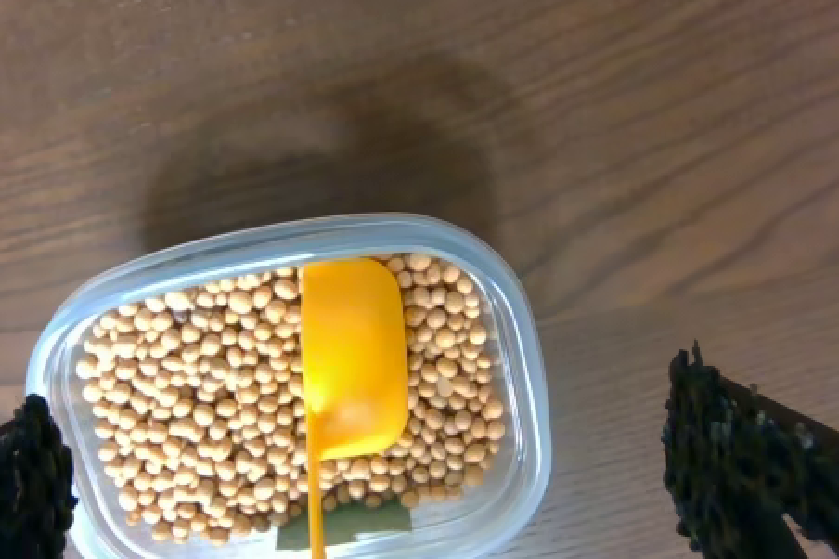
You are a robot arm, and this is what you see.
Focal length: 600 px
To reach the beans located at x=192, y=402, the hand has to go left.
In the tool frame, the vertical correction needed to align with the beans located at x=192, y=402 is 70 millimetres down.
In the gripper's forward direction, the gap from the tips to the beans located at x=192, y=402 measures 89 millimetres.
